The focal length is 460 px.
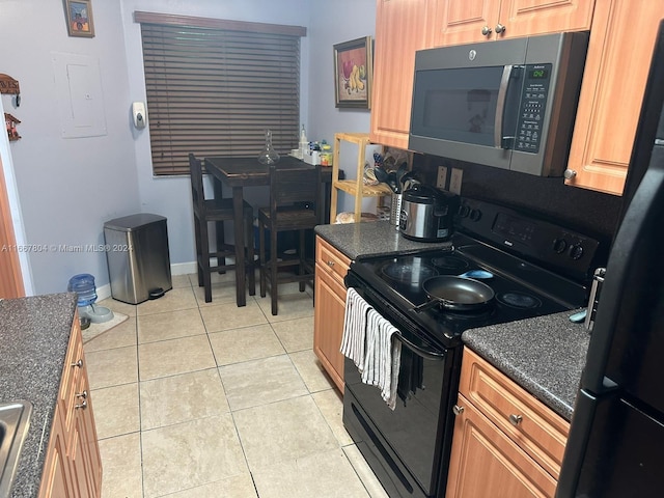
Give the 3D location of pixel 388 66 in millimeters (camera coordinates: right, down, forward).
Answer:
(263, -847, 2133)

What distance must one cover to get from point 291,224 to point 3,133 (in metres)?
1.87

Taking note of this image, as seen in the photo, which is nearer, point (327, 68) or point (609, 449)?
point (609, 449)

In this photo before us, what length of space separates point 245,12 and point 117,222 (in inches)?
76.5

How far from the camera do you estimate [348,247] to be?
207cm

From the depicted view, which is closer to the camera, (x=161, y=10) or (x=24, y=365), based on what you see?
(x=24, y=365)

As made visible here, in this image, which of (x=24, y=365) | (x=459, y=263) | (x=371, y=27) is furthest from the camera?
(x=371, y=27)

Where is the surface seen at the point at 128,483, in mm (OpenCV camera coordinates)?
(-828, 954, 1861)

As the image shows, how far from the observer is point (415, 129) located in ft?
6.23

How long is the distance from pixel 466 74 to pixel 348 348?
1.13m

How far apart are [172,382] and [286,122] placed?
8.11ft

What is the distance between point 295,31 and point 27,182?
2325mm

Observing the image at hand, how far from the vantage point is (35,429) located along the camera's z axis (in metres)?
0.95

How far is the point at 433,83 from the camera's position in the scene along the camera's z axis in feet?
5.77

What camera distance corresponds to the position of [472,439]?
1.35 metres

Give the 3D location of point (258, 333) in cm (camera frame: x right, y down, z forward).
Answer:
(-49, 57, 310)

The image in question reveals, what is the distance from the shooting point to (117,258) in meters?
3.43

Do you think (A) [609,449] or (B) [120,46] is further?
(B) [120,46]

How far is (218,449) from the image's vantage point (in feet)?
6.77

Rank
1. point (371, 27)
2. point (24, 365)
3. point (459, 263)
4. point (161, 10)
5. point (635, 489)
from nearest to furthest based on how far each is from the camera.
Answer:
point (635, 489)
point (24, 365)
point (459, 263)
point (371, 27)
point (161, 10)

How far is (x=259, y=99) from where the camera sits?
3957 mm

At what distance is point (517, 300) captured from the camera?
1552mm

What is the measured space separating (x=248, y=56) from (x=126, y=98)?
104 cm
